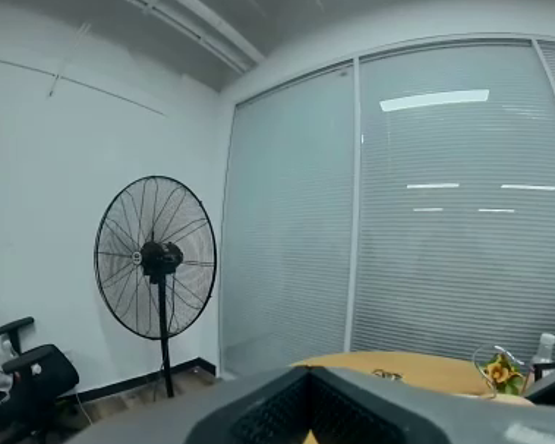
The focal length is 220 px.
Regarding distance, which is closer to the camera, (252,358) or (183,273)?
(183,273)

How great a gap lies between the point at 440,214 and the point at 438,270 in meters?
0.25

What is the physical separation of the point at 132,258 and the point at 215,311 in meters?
0.85

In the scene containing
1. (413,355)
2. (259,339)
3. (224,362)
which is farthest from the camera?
(224,362)

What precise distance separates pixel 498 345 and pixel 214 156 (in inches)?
86.20

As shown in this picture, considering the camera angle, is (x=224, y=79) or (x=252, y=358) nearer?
(x=252, y=358)

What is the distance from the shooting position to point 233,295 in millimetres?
1514

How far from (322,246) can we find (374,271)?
30.3 centimetres

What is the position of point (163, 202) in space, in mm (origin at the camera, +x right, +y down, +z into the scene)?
(-537, -99, 1010)

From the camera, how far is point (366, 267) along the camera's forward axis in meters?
0.99

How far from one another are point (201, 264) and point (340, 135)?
3.258ft

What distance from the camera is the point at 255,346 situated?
134.2cm

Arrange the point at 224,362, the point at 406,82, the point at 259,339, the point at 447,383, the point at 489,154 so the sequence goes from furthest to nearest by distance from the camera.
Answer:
1. the point at 224,362
2. the point at 259,339
3. the point at 406,82
4. the point at 489,154
5. the point at 447,383

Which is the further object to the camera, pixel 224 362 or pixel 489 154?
pixel 224 362

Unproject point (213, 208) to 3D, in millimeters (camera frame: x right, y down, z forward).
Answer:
(-503, -108, 1730)

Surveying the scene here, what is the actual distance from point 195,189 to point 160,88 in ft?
2.77

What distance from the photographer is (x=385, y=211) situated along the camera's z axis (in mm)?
980

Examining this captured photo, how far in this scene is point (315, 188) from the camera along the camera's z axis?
4.032 feet

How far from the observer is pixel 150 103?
1483mm

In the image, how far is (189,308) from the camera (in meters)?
0.98

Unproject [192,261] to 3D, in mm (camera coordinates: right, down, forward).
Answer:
(-408, 181, 1023)

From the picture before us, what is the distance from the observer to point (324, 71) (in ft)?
4.30

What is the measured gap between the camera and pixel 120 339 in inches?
46.62
